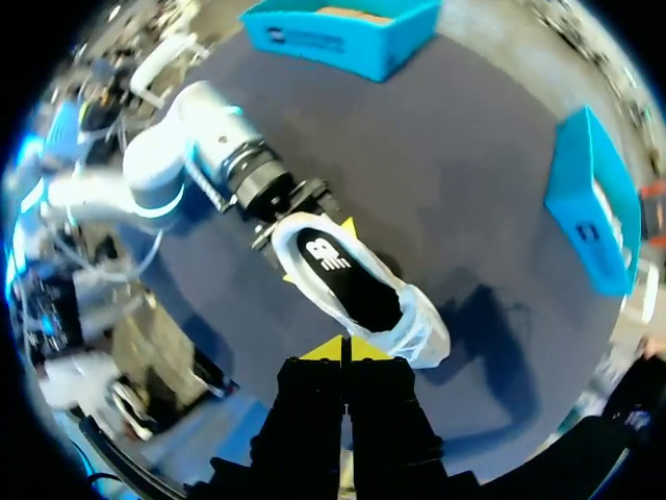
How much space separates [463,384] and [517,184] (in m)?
0.39

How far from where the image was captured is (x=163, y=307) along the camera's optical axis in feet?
1.15

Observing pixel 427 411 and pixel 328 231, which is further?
pixel 427 411

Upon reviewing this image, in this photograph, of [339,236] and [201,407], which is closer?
[339,236]

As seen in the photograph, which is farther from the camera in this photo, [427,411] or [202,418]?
[202,418]

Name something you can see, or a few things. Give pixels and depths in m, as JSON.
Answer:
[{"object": "dark insole", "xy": [349, 277], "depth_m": 0.289}]

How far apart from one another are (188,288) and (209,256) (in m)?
0.09

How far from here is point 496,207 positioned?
314mm

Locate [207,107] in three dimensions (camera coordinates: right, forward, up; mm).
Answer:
(-201, 212, 213)

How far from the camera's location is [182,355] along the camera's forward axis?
1160mm

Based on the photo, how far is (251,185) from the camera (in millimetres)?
209

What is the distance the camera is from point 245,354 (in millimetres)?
335

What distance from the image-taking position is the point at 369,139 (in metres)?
0.33

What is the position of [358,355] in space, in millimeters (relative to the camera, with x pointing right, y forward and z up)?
(5, 96, -47)

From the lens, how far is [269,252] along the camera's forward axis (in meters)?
0.29

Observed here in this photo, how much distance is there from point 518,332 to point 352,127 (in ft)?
1.60

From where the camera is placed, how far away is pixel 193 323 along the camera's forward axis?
343mm

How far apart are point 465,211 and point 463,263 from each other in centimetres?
8.4
